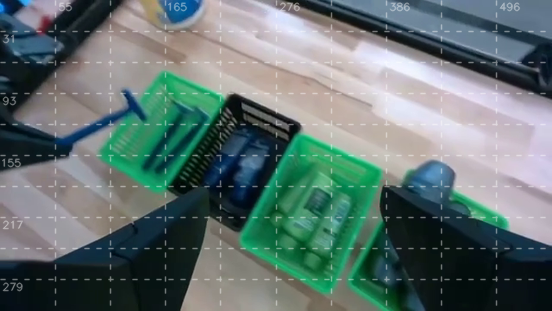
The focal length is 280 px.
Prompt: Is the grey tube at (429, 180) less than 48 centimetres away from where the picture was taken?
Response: Yep.

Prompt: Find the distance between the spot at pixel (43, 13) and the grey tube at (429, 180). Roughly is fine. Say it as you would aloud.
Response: Seventy-four centimetres.

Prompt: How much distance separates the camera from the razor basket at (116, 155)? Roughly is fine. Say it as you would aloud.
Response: Thirty-eight centimetres.

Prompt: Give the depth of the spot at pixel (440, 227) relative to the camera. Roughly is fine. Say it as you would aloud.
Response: Seven centimetres.

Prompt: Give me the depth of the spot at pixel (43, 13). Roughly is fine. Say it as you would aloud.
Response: Fifty-five centimetres.

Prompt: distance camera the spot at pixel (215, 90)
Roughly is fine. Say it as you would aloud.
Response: Forty-six centimetres.

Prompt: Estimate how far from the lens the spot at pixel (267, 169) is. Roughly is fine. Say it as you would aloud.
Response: Forty centimetres.

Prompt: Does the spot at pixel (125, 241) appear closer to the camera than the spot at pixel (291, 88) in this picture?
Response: Yep.

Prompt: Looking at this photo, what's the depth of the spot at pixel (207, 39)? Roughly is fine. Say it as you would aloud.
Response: Fifty centimetres.

